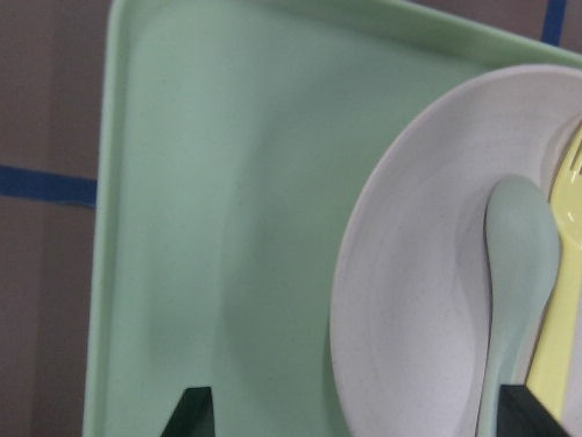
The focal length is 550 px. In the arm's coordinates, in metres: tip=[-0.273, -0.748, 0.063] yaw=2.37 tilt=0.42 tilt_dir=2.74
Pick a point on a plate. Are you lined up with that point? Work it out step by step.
Plate: at (411, 288)
Going straight down, the gripper lands at: (294, 370)
Gap right in the picture: about 0.049 m
Gap up in the picture: about 0.030 m
Picture right, in the arm's axes = (cos(yaw), sin(yaw)) = (cos(2.37), sin(2.37)) = (-0.717, 0.697)
Picture up, in the arm's axes = (-sin(yaw), cos(yaw)) = (-0.697, -0.717)
Move = gap right * picture right + gap up * picture up = 0.049 * (-0.717, 0.697) + 0.030 * (-0.697, -0.717) = (-0.056, 0.013) m
Target = tip + move = (-0.273, -0.748) + (-0.056, 0.013) = (-0.329, -0.735) m
Length of the move = sqrt((-0.056)^2 + 0.013^2) = 0.057 m
Lined up (within 0.02 m)? 0.057 >= 0.02, so no
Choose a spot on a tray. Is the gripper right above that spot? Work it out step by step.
Tray: at (253, 113)
Going straight down, the gripper lands at: (294, 370)
Gap right in the picture: about -0.015 m
Gap up in the picture: about 0.096 m
Picture right, in the arm's axes = (cos(yaw), sin(yaw)) = (cos(2.37), sin(2.37)) = (-0.717, 0.697)
Picture up, in the arm's axes = (-sin(yaw), cos(yaw)) = (-0.697, -0.717)
Move = gap right * picture right + gap up * picture up = -0.015 * (-0.717, 0.697) + 0.096 * (-0.697, -0.717) = (-0.056, -0.079) m
Target = tip + move = (-0.273, -0.748) + (-0.056, -0.079) = (-0.329, -0.827) m
Length of the move = sqrt((-0.056)^2 + (-0.079)^2) = 0.097 m
Lined up (within 0.02 m)? 0.097 >= 0.02, so no
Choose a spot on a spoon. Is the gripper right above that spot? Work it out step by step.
Spoon: at (522, 235)
Going straight down, the gripper lands at: (294, 370)
Gap right in the picture: about 0.093 m
Gap up in the picture: about 0.050 m
Picture right, in the arm's axes = (cos(yaw), sin(yaw)) = (cos(2.37), sin(2.37)) = (-0.717, 0.697)
Picture up, in the arm's axes = (-sin(yaw), cos(yaw)) = (-0.697, -0.717)
Move = gap right * picture right + gap up * picture up = 0.093 * (-0.717, 0.697) + 0.050 * (-0.697, -0.717) = (-0.102, 0.029) m
Target = tip + move = (-0.273, -0.748) + (-0.102, 0.029) = (-0.375, -0.719) m
Length of the move = sqrt((-0.102)^2 + 0.029^2) = 0.106 m
Lined up (within 0.02 m)? 0.106 >= 0.02, so no
